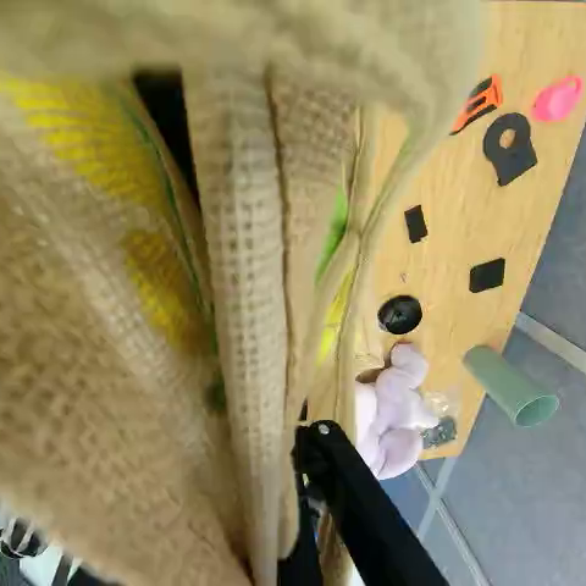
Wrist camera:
1. Does the green cylinder surpass 0.2 meters in width? Answer yes or no.
no
2. How far are the green cylinder at (529, 405) and the soft pink toy at (393, 414) from each other?
0.279 meters
3. Give me the depth of the green cylinder.
0.588 meters
